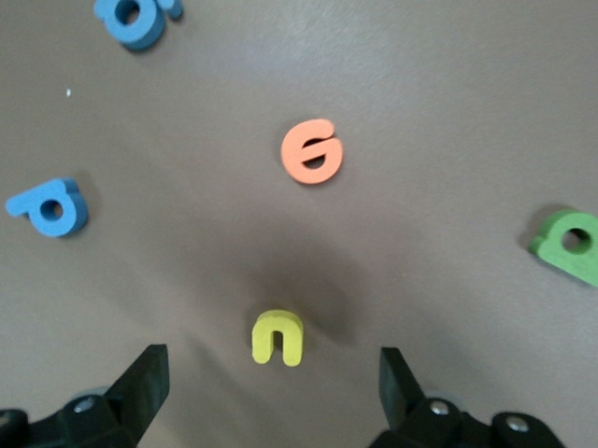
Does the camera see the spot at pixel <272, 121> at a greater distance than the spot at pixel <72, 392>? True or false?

false

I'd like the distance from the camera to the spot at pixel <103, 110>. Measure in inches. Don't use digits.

six inches

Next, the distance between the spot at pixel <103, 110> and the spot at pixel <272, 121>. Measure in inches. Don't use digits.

three inches

